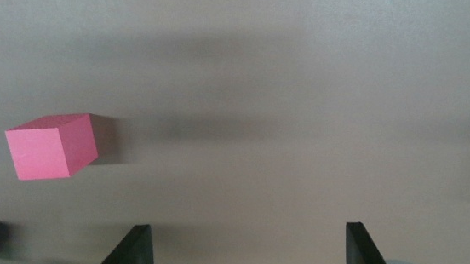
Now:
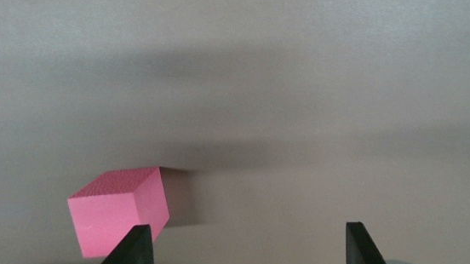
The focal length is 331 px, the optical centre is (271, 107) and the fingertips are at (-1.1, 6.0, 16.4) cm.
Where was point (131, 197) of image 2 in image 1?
[57, 132]
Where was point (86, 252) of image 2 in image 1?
[20, 175]
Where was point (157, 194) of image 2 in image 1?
[86, 136]
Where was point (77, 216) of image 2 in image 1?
[13, 146]
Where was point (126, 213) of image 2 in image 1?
[52, 144]
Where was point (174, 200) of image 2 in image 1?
[101, 142]
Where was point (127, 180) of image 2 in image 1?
[58, 121]
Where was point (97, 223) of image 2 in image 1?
[29, 152]
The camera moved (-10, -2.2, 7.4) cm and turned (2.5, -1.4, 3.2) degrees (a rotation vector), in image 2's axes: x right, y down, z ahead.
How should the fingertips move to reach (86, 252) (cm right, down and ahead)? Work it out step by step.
Match in image 1: (20, 175)
Lens distortion: small
With the camera's turn undone = (20, 175) rotated by (-2.5, 1.4, -3.2) degrees = (34, 202)
Shift in x = 34 - 86 = -52 px
Pixels from centre = 34 - 271 = -237 px
Depth = (focal length * move right - pixels from centre * move ahead) / shift = (331 * (-10) - (-237) * 7.4) / (-52) = (-3310 - (-1753.8)) / (-52) = -1556.2 / (-52) = 29.9 cm
Right of the camera ~ -17.0 cm
Down from the camera ~ 13.3 cm
From the fingertips = (right, down, depth) - fingertips = (-17.0, 13.3, 29.9) - (-1.1, 6.0, 16.4) = (-15.9, 7.3, 13.5) cm
Would the fingertips close on that exact spot? no
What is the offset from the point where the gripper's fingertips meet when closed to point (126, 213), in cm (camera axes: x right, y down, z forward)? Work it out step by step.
Match in image 1: (52, 144)
Lens distortion: small
With the camera's turn undone = (52, 144) rotated by (-2.5, 1.4, -3.2) degrees = (65, 170)
Shift in x = 65 - 126 = -61 px
Pixels from centre = 65 - 271 = -206 px
Depth = (focal length * move right - pixels from centre * move ahead) / shift = (331 * (-10) - (-206) * 7.4) / (-61) = (-3310 - (-1524.4)) / (-61) = -1785.6 / (-61) = 29.3 cm
Right of the camera ~ -13.0 cm
Down from the camera ~ 9.4 cm
From the fingertips = (right, down, depth) - fingertips = (-13.0, 9.4, 29.3) - (-1.1, 6.0, 16.4) = (-11.9, 3.4, 12.9) cm
Would the fingertips close on that exact spot? no
